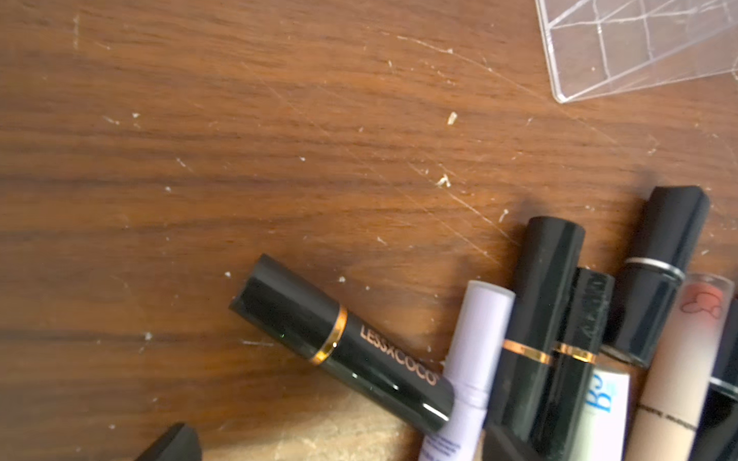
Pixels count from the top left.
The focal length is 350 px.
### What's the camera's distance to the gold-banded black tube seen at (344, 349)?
10.8 cm

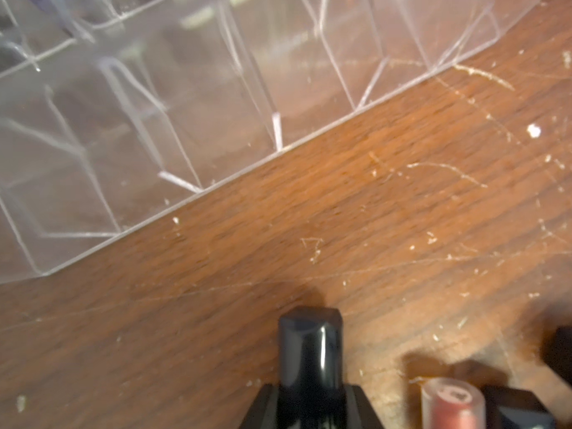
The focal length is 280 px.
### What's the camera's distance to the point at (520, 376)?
9.4 cm

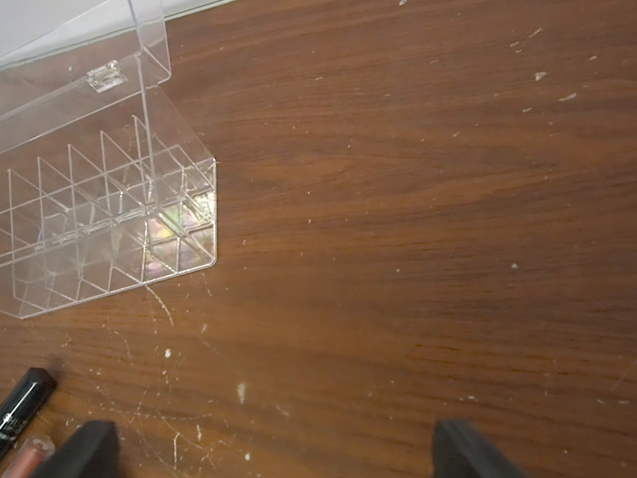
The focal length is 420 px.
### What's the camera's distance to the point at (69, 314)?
29.5 cm

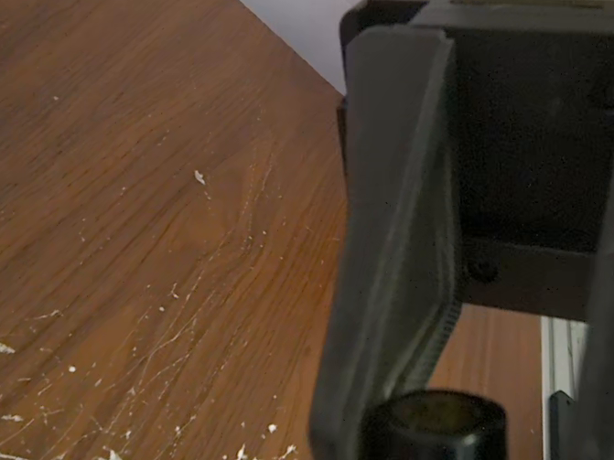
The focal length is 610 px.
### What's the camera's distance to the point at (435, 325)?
11.5 cm

